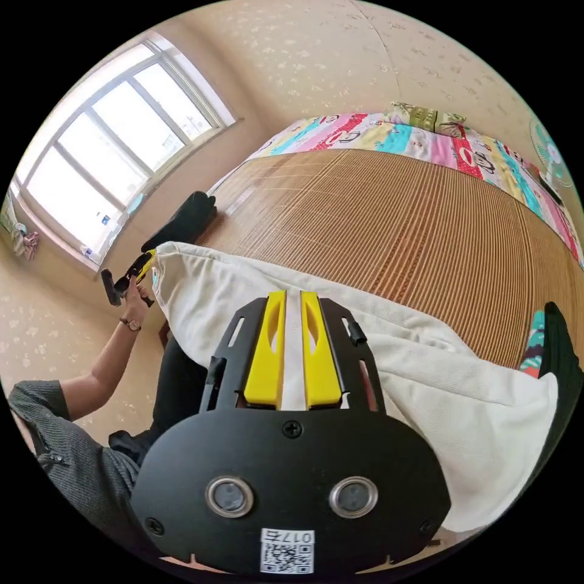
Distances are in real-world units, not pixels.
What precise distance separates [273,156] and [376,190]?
0.756 meters

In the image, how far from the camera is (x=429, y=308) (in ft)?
0.803

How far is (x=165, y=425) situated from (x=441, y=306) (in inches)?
28.97

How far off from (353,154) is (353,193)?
0.990 ft

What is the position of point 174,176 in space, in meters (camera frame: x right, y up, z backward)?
(-0.995, 1.040, -1.046)

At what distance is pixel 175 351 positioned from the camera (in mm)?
466

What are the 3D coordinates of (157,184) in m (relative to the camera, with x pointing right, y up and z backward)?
(-1.131, 0.958, -0.989)

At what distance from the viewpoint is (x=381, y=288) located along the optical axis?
299 millimetres

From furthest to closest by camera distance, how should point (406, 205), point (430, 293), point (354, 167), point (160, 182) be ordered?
point (160, 182) → point (354, 167) → point (406, 205) → point (430, 293)

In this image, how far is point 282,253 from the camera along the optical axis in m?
0.435

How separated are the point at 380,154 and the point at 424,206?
1.176ft

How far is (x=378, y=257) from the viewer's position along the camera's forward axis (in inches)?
12.87

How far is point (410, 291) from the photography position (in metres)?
0.272

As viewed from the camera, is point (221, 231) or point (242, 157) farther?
point (242, 157)

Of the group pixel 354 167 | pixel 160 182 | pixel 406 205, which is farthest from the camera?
pixel 160 182

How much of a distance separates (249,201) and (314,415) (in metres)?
0.771

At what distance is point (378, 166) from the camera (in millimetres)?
446

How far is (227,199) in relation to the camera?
2.512 feet

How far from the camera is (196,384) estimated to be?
42.5 centimetres

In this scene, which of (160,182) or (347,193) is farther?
(160,182)

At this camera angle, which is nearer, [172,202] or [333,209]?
[333,209]

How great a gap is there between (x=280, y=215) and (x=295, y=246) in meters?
0.165

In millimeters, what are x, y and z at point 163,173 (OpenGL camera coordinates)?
(-1128, 1099, -1016)
